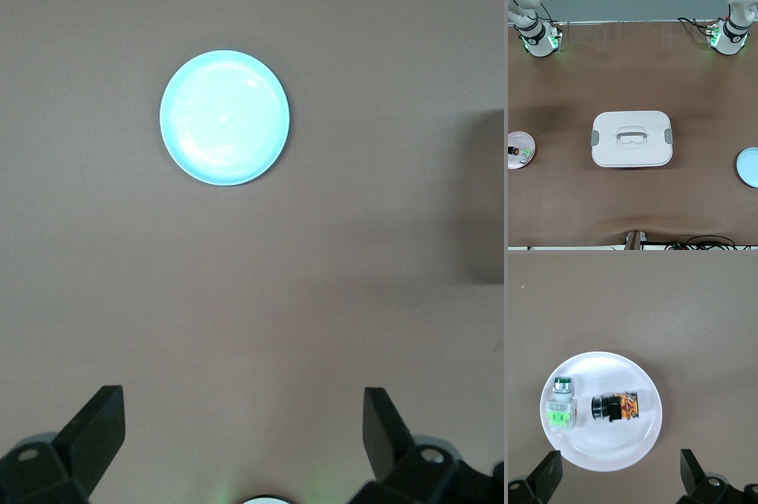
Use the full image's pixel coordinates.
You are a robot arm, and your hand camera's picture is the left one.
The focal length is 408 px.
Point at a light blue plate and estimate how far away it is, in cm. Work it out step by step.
Pixel: (225, 118)
Edges: (224, 51), (224, 185)
Apparent size = 185 − 51 = 134 px
Actual size ≈ 18.6 cm
Depth = focal length × actual size / apparent size = 408 × 18.6 / 134 = 56.6 cm
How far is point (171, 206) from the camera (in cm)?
62.1
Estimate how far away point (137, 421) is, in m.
0.69
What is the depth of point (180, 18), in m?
0.57
